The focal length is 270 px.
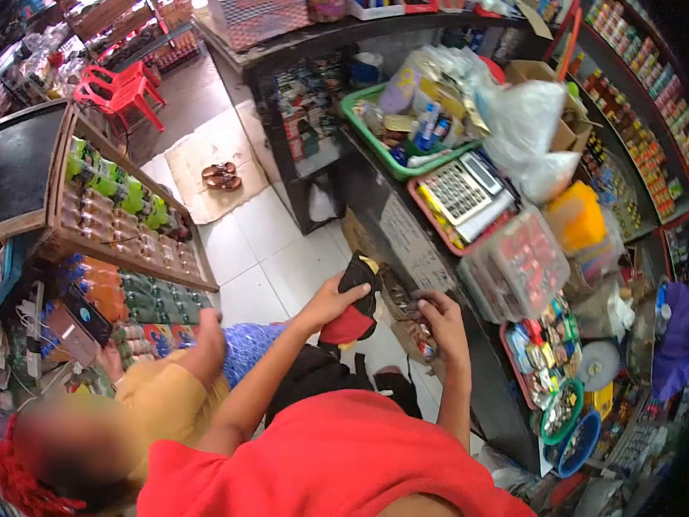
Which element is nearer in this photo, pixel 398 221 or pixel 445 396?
pixel 445 396

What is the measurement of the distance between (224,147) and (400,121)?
4.344ft

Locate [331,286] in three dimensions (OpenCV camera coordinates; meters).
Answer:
(-0.021, 0.046, 0.431)

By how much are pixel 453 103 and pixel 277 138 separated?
1.455ft

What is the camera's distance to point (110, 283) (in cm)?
54.2

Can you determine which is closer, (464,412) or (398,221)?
(464,412)

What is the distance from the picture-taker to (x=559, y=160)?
42.8cm

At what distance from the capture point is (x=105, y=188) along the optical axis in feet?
2.065

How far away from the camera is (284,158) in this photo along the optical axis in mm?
680

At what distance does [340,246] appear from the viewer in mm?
1393

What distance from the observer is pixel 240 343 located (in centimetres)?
60.4

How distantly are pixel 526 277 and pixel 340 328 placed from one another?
0.371 metres

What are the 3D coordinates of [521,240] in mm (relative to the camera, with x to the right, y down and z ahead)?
(370, -35, 459)

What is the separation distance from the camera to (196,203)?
136.5 centimetres

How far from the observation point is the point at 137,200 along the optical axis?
87.6cm

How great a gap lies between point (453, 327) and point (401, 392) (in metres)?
0.324

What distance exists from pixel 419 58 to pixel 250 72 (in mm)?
449

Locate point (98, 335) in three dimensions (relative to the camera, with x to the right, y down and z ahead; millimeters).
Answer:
(-592, 194, 414)

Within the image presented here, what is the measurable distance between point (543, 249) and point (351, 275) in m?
0.426

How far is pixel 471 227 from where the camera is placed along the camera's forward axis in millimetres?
557
